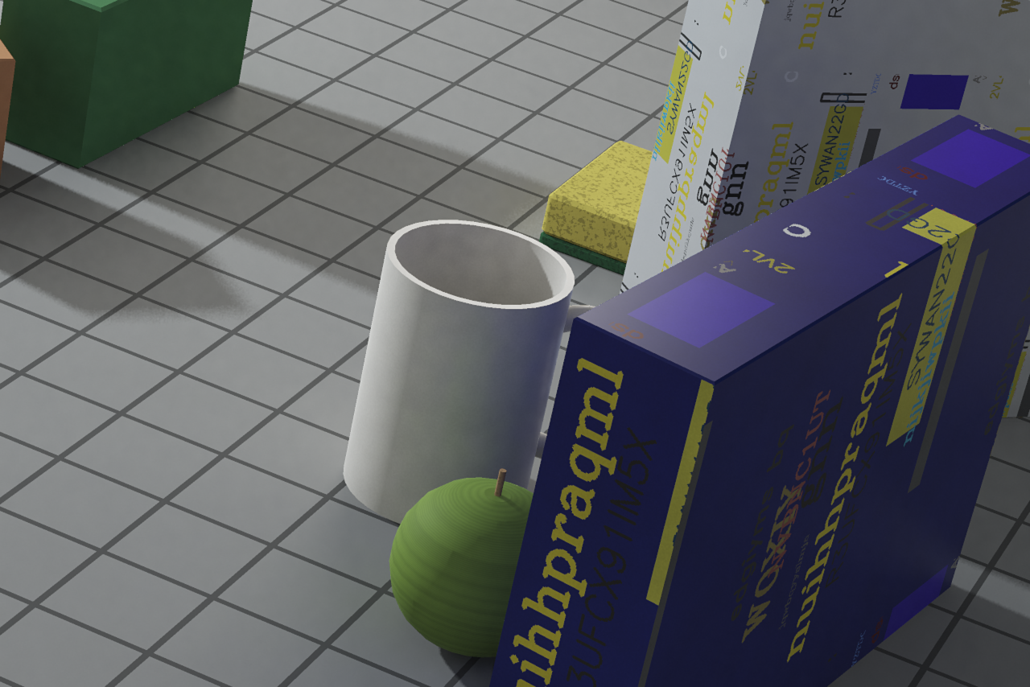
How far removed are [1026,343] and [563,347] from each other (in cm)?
20.4

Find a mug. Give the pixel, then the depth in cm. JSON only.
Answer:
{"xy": [456, 362], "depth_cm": 115.6}

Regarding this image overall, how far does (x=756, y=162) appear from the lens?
124.9 centimetres

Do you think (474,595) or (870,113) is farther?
(870,113)

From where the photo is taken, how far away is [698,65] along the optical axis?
1.262 metres

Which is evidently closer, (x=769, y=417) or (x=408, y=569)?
(x=769, y=417)

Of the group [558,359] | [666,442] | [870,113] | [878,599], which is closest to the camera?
[666,442]

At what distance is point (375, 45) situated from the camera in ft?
5.313

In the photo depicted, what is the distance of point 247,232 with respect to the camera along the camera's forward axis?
1.391 metres

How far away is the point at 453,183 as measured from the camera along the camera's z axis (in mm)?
1483

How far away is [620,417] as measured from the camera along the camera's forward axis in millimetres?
949

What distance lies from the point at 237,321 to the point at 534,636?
35.9cm

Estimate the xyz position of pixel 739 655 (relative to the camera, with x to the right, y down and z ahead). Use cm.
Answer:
(7.6, 10.6, 104.6)

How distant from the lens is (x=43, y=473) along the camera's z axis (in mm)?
1171

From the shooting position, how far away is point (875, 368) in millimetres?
1044

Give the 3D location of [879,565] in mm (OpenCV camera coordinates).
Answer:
(134, 82, 1137)

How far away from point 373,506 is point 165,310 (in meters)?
0.167

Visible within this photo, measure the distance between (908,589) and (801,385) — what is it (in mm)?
217
